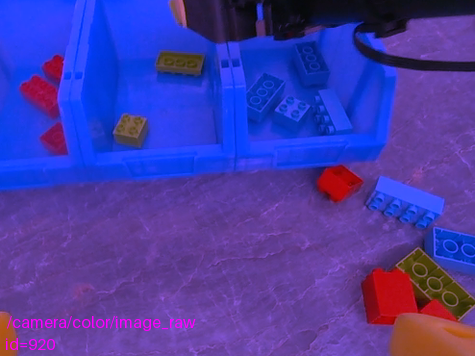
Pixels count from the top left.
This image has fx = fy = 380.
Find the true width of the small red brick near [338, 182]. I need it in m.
Approx. 0.038 meters.
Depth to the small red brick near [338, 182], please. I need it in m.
Approx. 0.380 meters.
